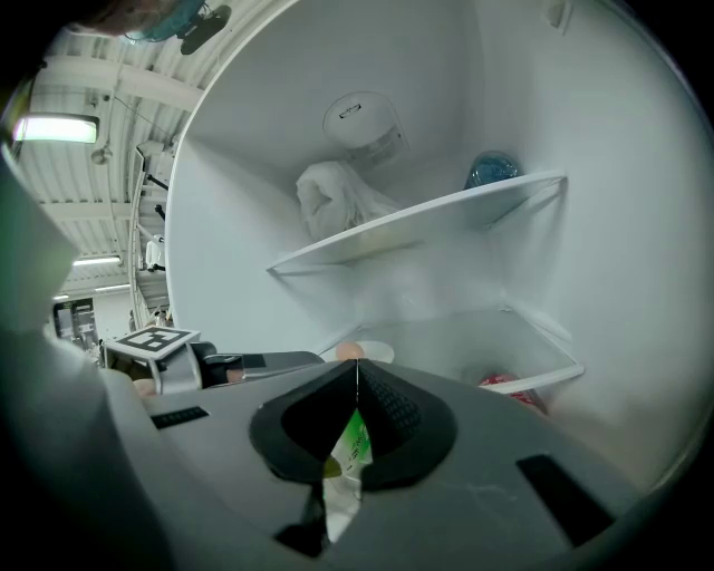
Query: From where this photo was taken, how far away is the spot at pixel (331, 313), in m? Leave out the unit.
Result: 0.400
Query: quick check: the spot at pixel (254, 297) or the spot at pixel (341, 219) closer to cam?
Result: spot at pixel (254, 297)
Query: Tell me the distance from the viewpoint to the spot at pixel (251, 336). In m, please. Leave out the unit.
Result: 0.220
Query: depth of the spot at pixel (243, 235)
In m, please. Leave out the unit.
Result: 0.237
